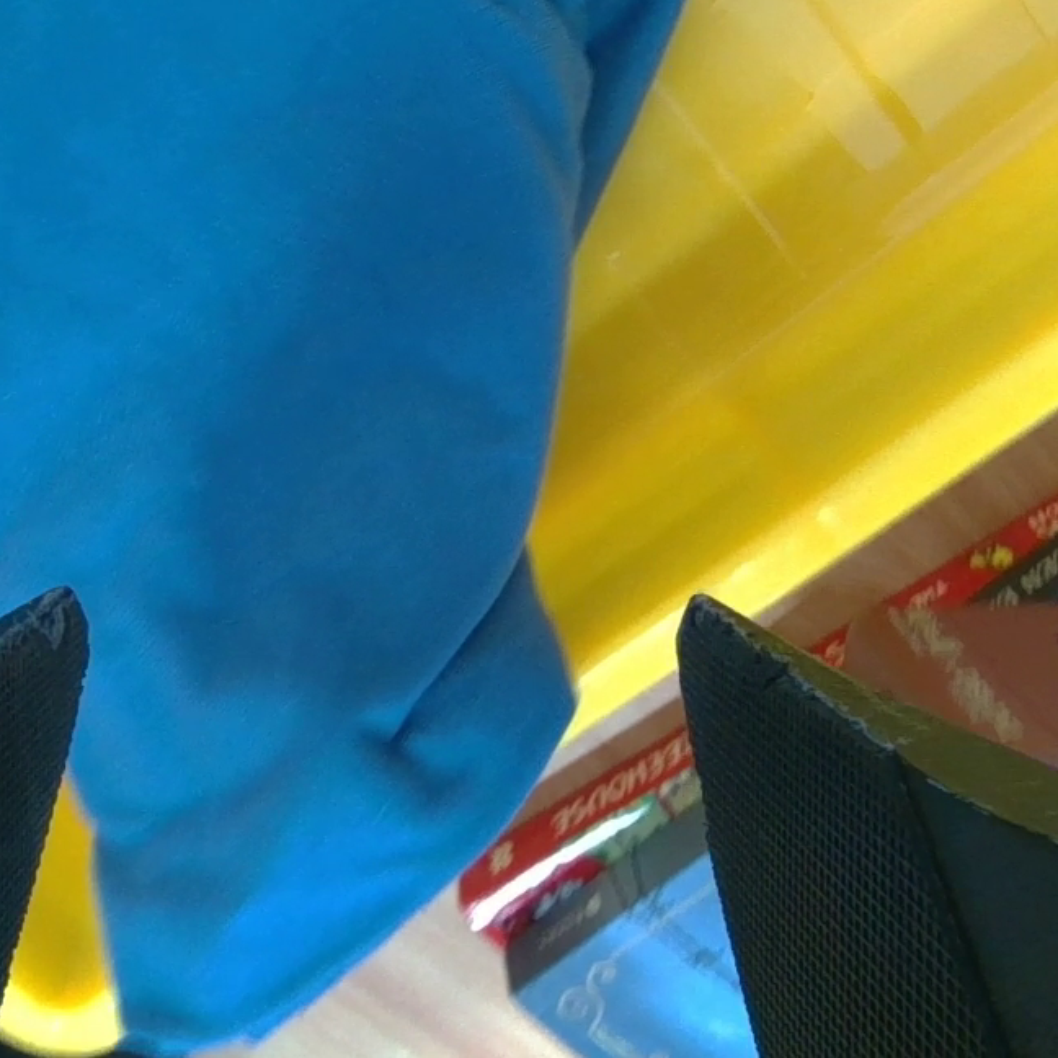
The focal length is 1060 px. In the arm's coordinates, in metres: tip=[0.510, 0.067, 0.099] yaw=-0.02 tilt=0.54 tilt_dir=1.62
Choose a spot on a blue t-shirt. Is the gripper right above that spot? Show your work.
Blue t-shirt: at (159, 325)
Spot straight below the gripper: (383, 571)
Offset right in the image ≈ -0.037 m
Offset up in the image ≈ 0.034 m
Image right, in the arm's axes = (cos(yaw), sin(yaw)) = (cos(-0.02), sin(-0.02)) = (1.000, -0.020)
Image up, in the arm's axes = (-sin(yaw), cos(yaw)) = (0.020, 1.000)
Move = offset right × image right + offset up × image up = -0.037 × (1.000, -0.020) + 0.034 × (0.020, 1.000) = (-0.036, 0.035) m
Target = tip + move = (0.510, 0.067) + (-0.036, 0.035) = (0.474, 0.102) m
Length of the move = √((-0.036)² + 0.035²) = 0.050 m
Lined up (within 0.02 m)? 0.050 ≥ 0.02, so no
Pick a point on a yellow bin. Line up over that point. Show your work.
Yellow bin: at (844, 203)
Spot straight below the gripper: (383, 571)
Offset right in the image ≈ 0.085 m
Offset up in the image ≈ 0.052 m
Image right, in the arm's axes = (cos(yaw), sin(yaw)) = (cos(-0.02), sin(-0.02)) = (1.000, -0.020)
Image up, in the arm's axes = (-sin(yaw), cos(yaw)) = (0.020, 1.000)
Move = offset right × image right + offset up × image up = 0.085 × (1.000, -0.020) + 0.052 × (0.020, 1.000) = (0.086, 0.050) m
Target = tip + move = (0.510, 0.067) + (0.086, 0.050) = (0.596, 0.117) m
Length of the move = √(0.086² + 0.050²) = 0.099 m
Lined up before moving (within 0.02 m)? 0.099 ≥ 0.02, so no
